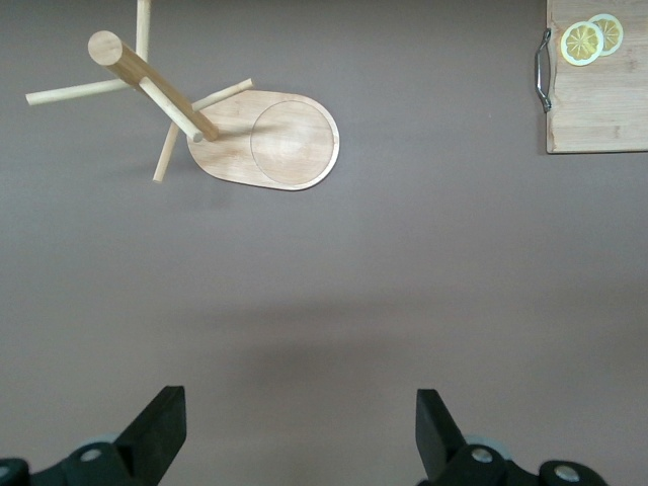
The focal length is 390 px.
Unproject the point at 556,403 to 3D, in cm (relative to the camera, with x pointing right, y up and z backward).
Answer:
(36.3, -24.7, -61.5)

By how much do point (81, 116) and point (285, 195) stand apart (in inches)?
12.38

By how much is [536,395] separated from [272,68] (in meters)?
0.641

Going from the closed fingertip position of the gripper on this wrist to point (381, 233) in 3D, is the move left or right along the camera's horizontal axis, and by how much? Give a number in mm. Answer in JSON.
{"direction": "right", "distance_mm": 91}

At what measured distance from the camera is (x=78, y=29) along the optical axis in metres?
0.553

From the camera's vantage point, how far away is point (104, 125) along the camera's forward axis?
564 millimetres

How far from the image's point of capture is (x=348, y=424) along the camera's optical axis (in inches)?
23.90

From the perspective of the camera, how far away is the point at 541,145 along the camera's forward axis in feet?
1.922

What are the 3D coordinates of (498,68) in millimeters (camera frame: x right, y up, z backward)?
(254, 265, -576)

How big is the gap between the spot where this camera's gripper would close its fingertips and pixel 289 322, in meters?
0.434

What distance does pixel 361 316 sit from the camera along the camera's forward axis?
59.5 centimetres

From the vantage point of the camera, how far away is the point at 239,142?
565mm

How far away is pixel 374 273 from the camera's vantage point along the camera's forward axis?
0.592 meters

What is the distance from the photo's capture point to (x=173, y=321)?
58.7 cm

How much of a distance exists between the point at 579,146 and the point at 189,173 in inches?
22.62

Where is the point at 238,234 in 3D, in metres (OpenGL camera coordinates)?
(-0.131, 0.019, -0.581)

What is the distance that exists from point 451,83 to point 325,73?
0.186 meters

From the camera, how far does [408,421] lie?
2.000 feet

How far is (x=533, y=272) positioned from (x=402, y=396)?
0.908 ft

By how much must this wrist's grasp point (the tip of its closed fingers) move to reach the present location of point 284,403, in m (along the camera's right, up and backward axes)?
(-0.056, -0.178, -0.437)

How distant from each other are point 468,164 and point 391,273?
0.655 ft

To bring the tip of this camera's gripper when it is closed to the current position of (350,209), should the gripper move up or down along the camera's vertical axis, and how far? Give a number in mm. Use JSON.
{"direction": "up", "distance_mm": 119}
